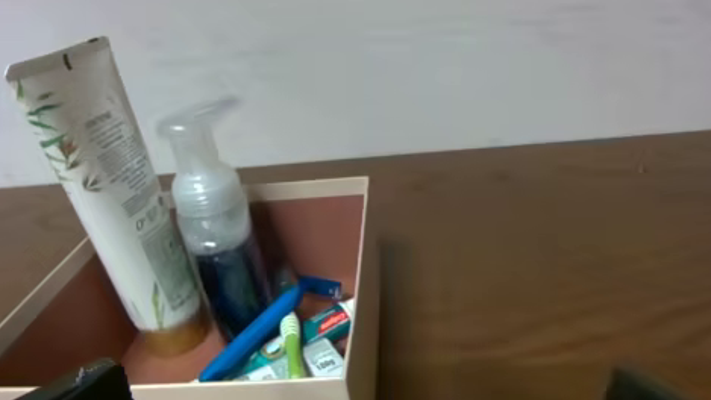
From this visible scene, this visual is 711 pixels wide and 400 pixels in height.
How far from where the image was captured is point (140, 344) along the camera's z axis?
36.1 cm

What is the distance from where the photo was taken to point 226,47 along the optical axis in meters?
0.564

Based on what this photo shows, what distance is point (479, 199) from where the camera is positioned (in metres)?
0.494

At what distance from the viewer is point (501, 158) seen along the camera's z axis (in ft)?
1.887

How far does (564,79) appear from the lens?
1.826ft

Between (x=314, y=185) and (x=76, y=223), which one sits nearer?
(x=314, y=185)

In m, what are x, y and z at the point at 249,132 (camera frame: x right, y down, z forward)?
(-0.131, -0.083, 0.614)

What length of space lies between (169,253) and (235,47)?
0.320m

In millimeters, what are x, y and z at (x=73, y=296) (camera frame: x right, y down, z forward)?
(-176, 60, 304)

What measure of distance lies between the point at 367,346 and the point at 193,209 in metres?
0.130

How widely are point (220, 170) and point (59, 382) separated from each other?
223mm

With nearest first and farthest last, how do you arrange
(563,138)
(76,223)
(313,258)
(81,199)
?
(81,199) < (313,258) < (76,223) < (563,138)

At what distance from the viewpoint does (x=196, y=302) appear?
1.129ft

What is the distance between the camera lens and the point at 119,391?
0.090 meters

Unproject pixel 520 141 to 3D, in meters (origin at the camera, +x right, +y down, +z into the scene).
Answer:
(0.200, -0.070, 0.596)

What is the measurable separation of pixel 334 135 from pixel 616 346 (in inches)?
15.63

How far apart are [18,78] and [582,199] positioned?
0.449 m

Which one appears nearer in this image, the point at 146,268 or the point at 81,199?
the point at 81,199

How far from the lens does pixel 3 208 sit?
61.8 cm

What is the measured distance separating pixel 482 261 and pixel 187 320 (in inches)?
9.21

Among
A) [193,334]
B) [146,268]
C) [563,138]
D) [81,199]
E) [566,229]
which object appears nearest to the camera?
[81,199]

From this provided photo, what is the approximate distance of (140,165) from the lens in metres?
0.307

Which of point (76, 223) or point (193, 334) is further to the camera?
point (76, 223)
